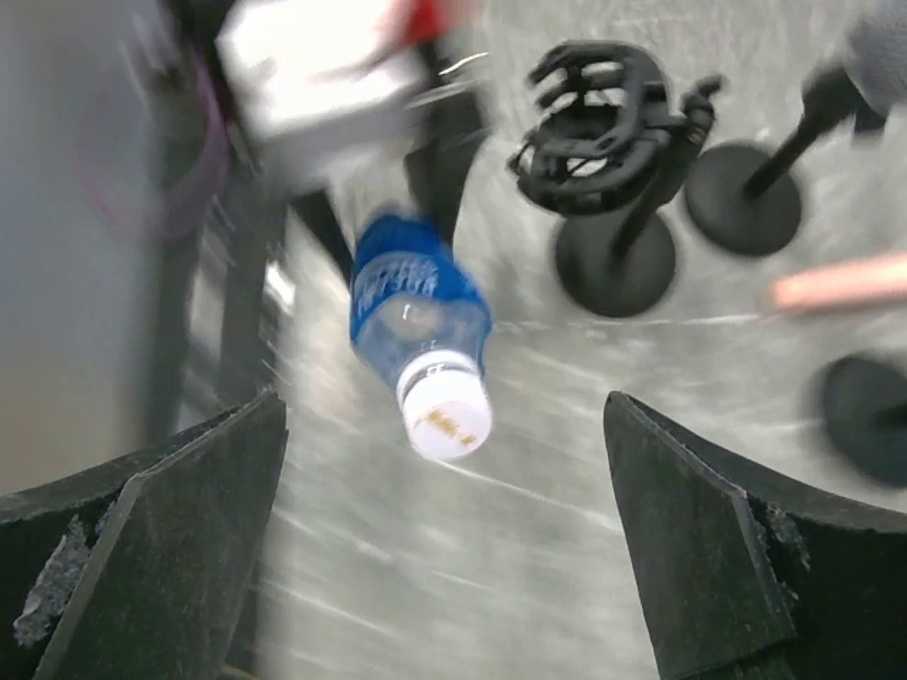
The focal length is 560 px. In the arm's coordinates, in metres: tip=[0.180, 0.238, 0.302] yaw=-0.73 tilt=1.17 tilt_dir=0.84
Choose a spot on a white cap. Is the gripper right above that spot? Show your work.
White cap: pixel (445, 410)
Where the gripper would land: (449, 426)
Gap right in the picture ≈ -0.002 m
Gap up in the picture ≈ 0.005 m
Picture right, in the arm's axes = (cos(yaw), sin(yaw)) = (cos(-0.73), sin(-0.73)) = (0.745, -0.667)
Picture up, in the arm's axes = (-sin(yaw), cos(yaw)) = (0.667, 0.745)
Move = gap right × picture right + gap up × picture up = -0.002 × (0.745, -0.667) + 0.005 × (0.667, 0.745) = (0.002, 0.005) m
Goal = tip + move = (0.180, 0.238) + (0.002, 0.005) = (0.182, 0.243) m
Length of the move = √(0.002² + 0.005²) = 0.005 m
Lined up (within 0.02 m)? 0.005 < 0.02, so yes
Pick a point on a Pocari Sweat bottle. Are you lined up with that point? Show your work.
Pocari Sweat bottle: pixel (420, 318)
Where the gripper would land: (449, 426)
Gap right in the picture ≈ -0.012 m
Gap up in the picture ≈ 0.042 m
Picture right, in the arm's axes = (cos(yaw), sin(yaw)) = (cos(-0.73), sin(-0.73)) = (0.745, -0.667)
Picture up, in the arm's axes = (-sin(yaw), cos(yaw)) = (0.667, 0.745)
Move = gap right × picture right + gap up × picture up = -0.012 × (0.745, -0.667) + 0.042 × (0.667, 0.745) = (0.019, 0.039) m
Goal = tip + move = (0.180, 0.238) + (0.019, 0.039) = (0.199, 0.277) m
Length of the move = √(0.019² + 0.039²) = 0.043 m
Lined up (within 0.02 m)? 0.043 ≥ 0.02, so no
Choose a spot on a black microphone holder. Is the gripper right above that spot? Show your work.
Black microphone holder: pixel (615, 254)
Where the gripper would land: (449, 426)
Gap right in the picture ≈ 0.127 m
Gap up in the picture ≈ 0.173 m
Picture right, in the arm's axes = (cos(yaw), sin(yaw)) = (cos(-0.73), sin(-0.73)) = (0.745, -0.667)
Picture up, in the arm's axes = (-sin(yaw), cos(yaw)) = (0.667, 0.745)
Move = gap right × picture right + gap up × picture up = 0.127 × (0.745, -0.667) + 0.173 × (0.667, 0.745) = (0.210, 0.044) m
Goal = tip + move = (0.180, 0.238) + (0.210, 0.044) = (0.390, 0.282) m
Length of the move = √(0.210² + 0.044²) = 0.215 m
Lined up (within 0.02 m)? 0.215 ≥ 0.02, so no
